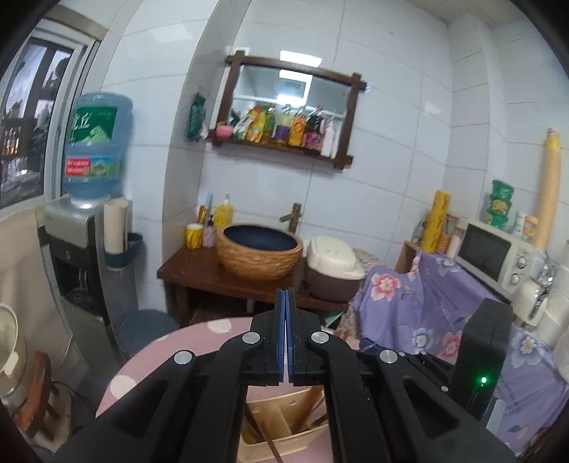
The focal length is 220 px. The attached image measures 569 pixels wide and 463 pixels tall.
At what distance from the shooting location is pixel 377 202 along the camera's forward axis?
1184 millimetres

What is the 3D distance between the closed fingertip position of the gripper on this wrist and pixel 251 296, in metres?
0.70

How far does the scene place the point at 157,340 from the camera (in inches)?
17.62

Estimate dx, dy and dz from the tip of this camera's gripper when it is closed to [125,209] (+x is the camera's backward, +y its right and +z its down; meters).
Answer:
(-0.440, -0.521, -0.130)

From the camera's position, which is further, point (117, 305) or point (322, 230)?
point (322, 230)

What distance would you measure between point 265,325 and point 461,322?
979 millimetres

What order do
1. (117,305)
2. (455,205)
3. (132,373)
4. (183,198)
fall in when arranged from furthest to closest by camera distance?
(455,205), (183,198), (117,305), (132,373)

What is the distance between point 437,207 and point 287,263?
2.917 feet

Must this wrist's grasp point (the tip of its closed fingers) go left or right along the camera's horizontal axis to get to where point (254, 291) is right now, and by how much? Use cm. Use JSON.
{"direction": "left", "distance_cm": 11.4}

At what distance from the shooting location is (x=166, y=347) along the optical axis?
43.9 cm

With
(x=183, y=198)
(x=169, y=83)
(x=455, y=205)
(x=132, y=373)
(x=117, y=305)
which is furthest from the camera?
(x=455, y=205)

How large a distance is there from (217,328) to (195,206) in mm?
770

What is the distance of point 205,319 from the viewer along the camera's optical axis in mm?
896

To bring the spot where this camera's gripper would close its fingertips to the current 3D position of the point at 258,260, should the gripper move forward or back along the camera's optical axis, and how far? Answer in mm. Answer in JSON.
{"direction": "forward", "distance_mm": 663}

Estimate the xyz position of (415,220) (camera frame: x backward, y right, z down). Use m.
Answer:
(-1.224, 0.842, -0.116)

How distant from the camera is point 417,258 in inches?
41.60

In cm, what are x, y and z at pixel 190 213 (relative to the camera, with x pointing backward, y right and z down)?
(-105.4, -49.4, -13.2)

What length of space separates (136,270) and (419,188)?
1628 millimetres

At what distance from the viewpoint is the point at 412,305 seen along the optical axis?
2.782ft

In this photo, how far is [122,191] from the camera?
71.6 cm

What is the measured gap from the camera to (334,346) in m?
0.07

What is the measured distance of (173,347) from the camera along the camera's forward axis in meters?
0.45

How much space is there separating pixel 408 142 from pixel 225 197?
44.18 inches

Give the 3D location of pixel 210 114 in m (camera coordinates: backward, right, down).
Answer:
(-0.969, -0.395, -0.654)

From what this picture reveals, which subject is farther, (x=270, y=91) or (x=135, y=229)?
(x=270, y=91)

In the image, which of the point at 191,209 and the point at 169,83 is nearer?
the point at 169,83

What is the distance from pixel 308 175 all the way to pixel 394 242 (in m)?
0.68
